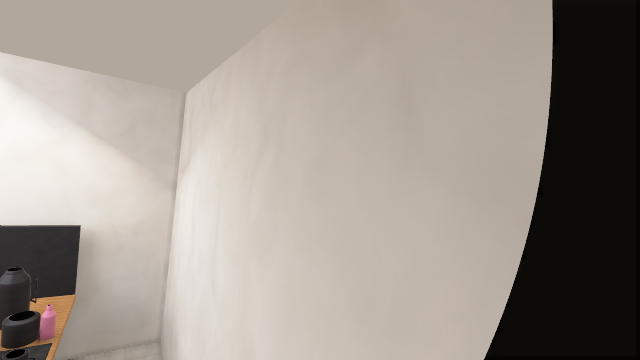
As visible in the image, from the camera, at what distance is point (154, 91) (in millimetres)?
2768

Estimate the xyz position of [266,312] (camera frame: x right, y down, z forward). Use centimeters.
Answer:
(-16.6, 41.2, 91.3)

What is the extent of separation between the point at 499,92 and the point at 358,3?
0.41 metres

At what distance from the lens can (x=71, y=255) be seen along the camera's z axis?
8.140 feet

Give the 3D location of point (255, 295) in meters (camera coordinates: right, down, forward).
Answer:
(-0.220, 0.393, 0.999)

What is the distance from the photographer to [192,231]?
2063 millimetres

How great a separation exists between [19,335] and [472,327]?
2.59 meters

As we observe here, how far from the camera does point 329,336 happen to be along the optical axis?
24.87 inches

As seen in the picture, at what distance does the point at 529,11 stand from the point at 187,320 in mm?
2283

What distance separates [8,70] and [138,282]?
6.746 feet

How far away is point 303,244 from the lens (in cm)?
75.5

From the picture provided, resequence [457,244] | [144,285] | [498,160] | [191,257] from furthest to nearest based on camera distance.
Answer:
[144,285], [191,257], [457,244], [498,160]

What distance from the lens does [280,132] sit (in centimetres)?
93.0

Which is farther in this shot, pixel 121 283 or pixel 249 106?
pixel 121 283

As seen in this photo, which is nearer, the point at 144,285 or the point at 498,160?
the point at 498,160

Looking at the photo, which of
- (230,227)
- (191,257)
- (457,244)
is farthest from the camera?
(191,257)

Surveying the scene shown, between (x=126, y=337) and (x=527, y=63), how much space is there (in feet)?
12.38

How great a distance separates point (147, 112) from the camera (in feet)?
9.06

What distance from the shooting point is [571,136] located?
0.02 m

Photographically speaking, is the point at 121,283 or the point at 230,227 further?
the point at 121,283

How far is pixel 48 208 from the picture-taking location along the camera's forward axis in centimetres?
248.1

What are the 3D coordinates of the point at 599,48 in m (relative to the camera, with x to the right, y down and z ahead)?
(0.017, -0.008, 0.018)

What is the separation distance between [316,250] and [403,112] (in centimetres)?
37.7
